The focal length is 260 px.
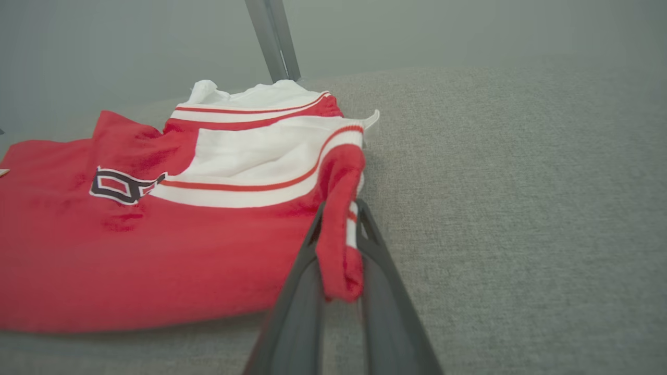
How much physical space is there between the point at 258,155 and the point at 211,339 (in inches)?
4.19

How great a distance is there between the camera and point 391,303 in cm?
6.1

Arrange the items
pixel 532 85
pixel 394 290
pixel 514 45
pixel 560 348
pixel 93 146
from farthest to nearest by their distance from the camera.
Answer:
pixel 514 45, pixel 532 85, pixel 93 146, pixel 560 348, pixel 394 290

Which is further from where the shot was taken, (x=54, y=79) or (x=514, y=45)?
(x=54, y=79)

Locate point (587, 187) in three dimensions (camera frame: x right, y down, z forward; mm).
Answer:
(151, 0, 146)

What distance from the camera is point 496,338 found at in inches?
4.06

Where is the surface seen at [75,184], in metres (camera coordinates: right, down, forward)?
(-0.190, -0.002, 0.183)

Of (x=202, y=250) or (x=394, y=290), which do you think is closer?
(x=394, y=290)

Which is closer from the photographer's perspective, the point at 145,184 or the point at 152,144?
the point at 145,184

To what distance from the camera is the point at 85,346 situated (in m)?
0.123

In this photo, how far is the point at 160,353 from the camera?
117mm

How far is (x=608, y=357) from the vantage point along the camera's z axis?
9.3cm

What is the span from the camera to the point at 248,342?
115mm

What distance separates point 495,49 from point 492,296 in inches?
24.81

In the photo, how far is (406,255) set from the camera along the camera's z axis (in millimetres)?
132

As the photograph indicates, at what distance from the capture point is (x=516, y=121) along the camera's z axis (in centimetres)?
19.5

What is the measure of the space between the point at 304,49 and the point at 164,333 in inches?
23.73

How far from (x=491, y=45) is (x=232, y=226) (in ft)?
2.165

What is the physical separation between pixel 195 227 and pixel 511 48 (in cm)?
69.9

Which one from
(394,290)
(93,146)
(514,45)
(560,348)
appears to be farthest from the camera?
(514,45)

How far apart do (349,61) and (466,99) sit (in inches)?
17.14

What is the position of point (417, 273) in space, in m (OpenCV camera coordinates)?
(0.041, 0.043, 0.125)

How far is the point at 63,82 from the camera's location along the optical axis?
0.647 meters
